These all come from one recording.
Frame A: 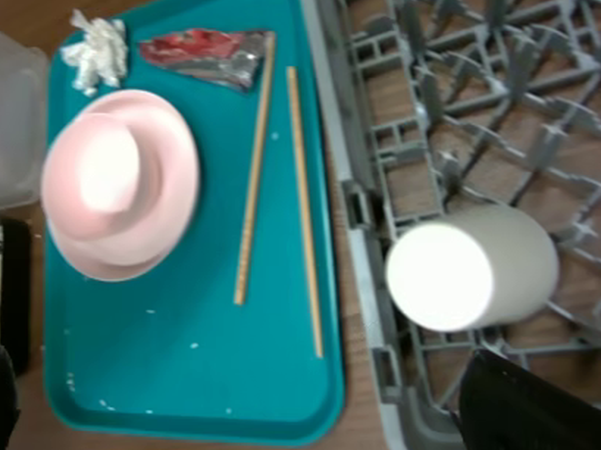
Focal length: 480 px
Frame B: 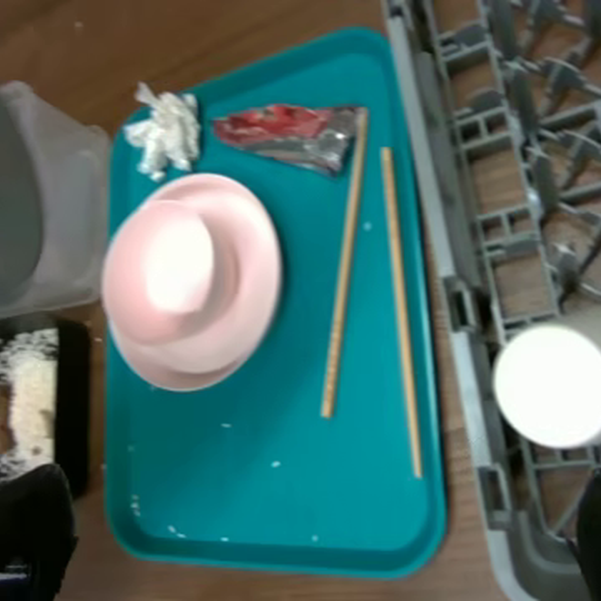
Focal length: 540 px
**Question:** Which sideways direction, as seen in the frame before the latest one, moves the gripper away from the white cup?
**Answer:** Left

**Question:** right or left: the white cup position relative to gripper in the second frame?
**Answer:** Right

